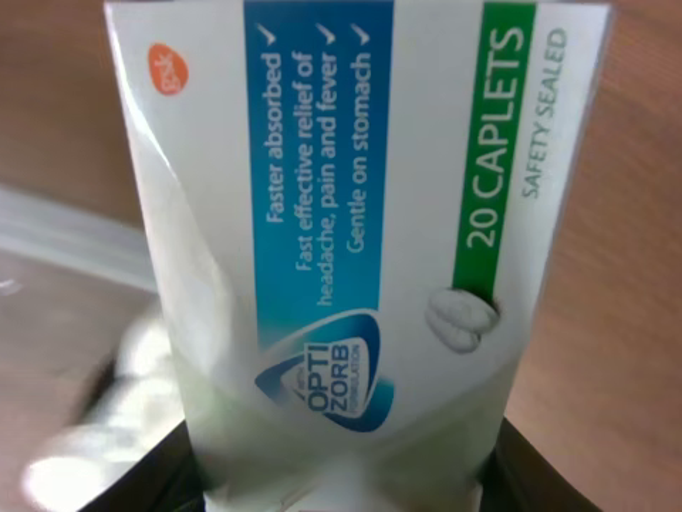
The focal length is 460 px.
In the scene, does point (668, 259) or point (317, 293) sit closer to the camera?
point (317, 293)

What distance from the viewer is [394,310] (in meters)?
0.058

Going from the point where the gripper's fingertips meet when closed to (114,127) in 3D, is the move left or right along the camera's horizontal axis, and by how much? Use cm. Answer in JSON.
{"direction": "left", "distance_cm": 12.6}

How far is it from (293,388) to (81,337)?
27.6 cm

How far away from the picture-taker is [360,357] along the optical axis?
6.0 cm

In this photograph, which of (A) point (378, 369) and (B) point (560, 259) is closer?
(A) point (378, 369)

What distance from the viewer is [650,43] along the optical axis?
0.863ft

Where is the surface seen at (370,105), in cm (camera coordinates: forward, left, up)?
(4.9, -0.3, 1.6)

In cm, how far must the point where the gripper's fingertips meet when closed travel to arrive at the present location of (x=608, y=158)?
25.9

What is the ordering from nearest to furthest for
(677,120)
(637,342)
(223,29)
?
(223,29) → (677,120) → (637,342)

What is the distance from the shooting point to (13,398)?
29.4 centimetres

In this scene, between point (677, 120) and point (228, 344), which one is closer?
point (228, 344)

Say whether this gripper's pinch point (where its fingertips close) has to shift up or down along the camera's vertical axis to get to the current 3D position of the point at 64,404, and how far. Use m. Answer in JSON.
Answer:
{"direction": "down", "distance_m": 0.064}

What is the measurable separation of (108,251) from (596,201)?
0.295 m

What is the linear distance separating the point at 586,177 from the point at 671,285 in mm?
91

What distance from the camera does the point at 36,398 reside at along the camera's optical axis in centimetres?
29.4

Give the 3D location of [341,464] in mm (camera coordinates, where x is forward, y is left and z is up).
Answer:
(68, 0, -31)

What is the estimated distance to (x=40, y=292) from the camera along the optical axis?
278 millimetres

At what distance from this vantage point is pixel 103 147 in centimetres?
26.1

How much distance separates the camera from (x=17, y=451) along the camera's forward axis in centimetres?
30.3

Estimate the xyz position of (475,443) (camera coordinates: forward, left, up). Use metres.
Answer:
(0.069, -0.020, -0.028)

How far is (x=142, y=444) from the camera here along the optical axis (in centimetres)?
23.5

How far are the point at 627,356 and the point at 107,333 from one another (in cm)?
33.4

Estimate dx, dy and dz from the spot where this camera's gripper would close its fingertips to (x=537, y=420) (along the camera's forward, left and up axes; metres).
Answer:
(0.217, -0.135, -0.075)

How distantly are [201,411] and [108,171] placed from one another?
0.792 feet

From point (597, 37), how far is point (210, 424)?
0.223ft

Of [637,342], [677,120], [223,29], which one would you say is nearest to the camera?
[223,29]
